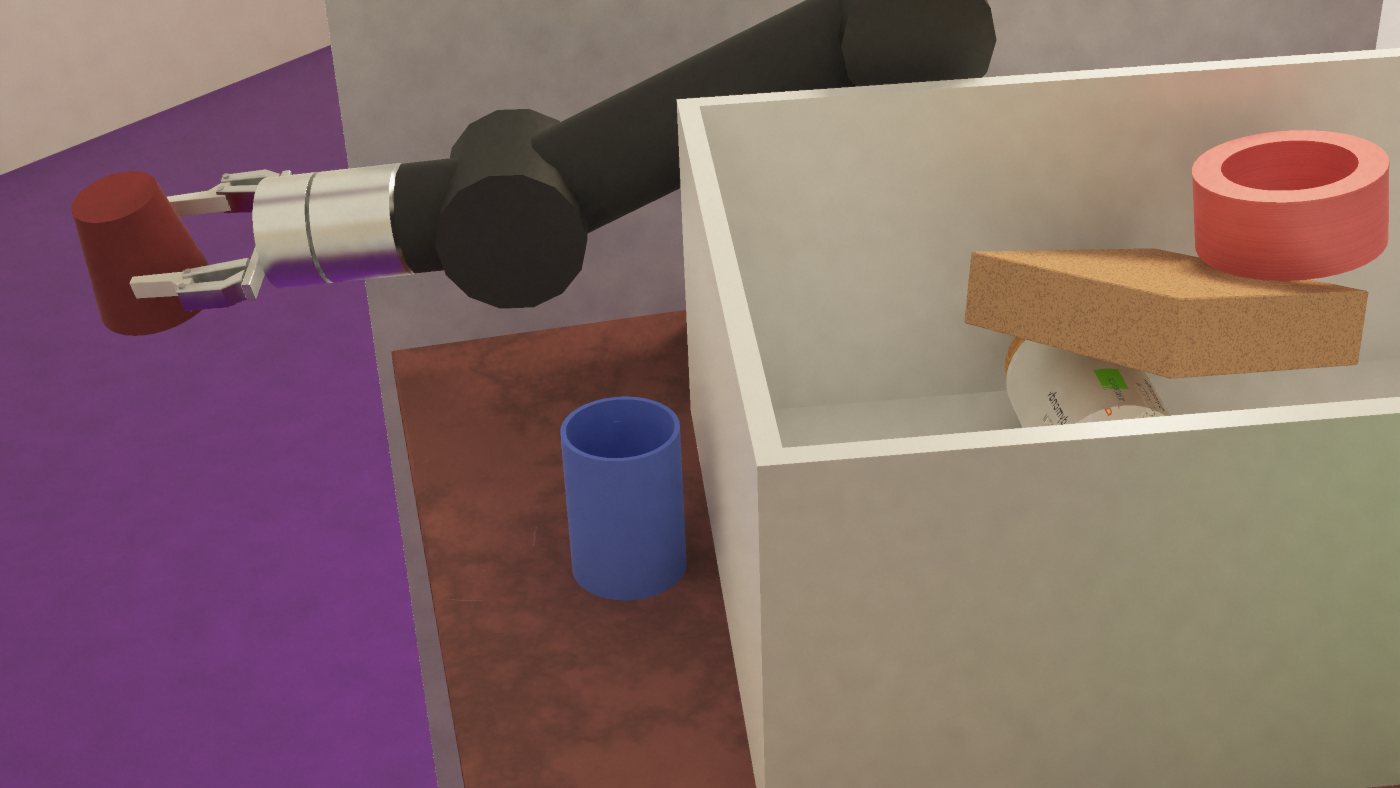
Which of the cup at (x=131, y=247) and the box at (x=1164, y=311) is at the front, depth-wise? The box.
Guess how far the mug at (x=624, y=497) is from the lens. Approximately 1057 mm.
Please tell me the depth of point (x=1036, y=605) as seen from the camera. Approximately 865 mm.
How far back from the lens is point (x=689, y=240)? Approximately 1137 mm.
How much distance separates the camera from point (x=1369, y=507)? Approximately 854 mm.
